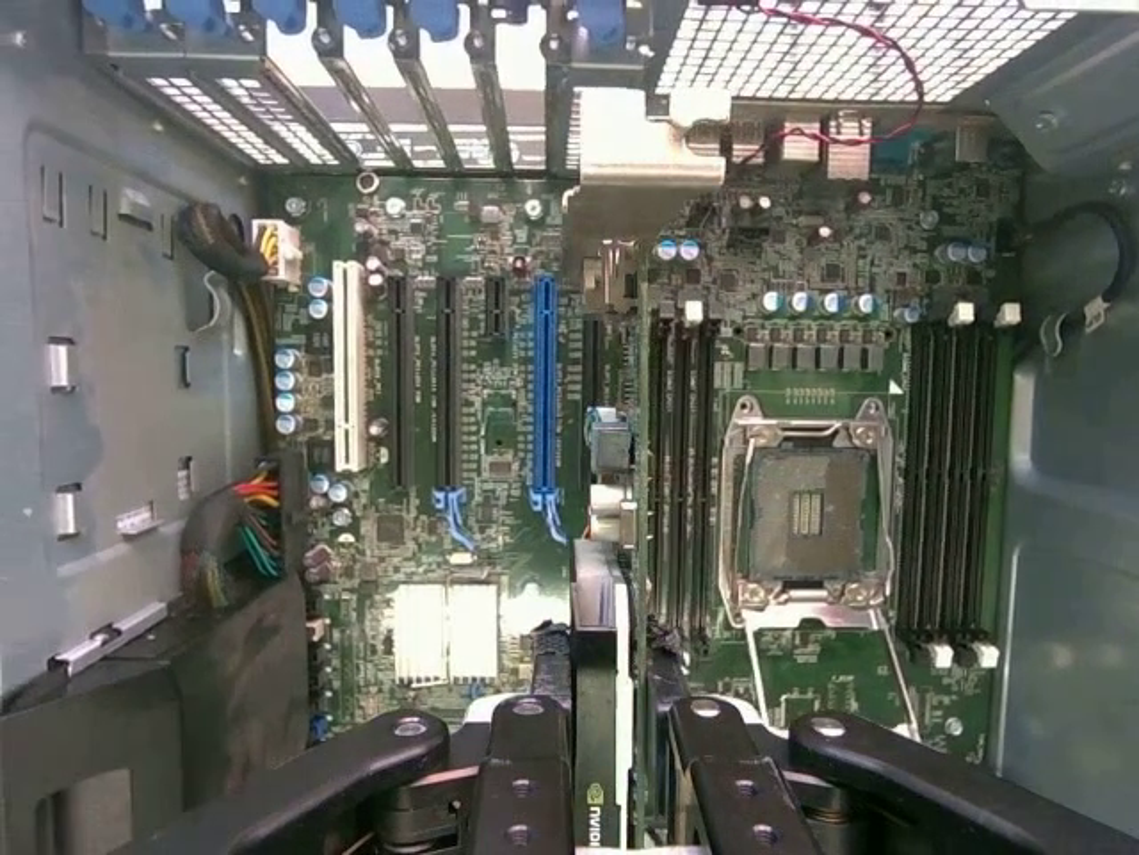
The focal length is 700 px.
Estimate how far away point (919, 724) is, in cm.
32.0
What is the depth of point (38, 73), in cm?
17.0
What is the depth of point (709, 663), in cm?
31.3
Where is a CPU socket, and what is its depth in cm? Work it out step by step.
Pixel: (805, 481)
Edges: (803, 617), (808, 420)
Apparent size = √((808 − 803)² + (617 − 420)²) = 197 px
Physical size ≈ 8.6 cm
Depth = focal length × physical size / apparent size = 700 × 8.6 / 197 = 30.6 cm
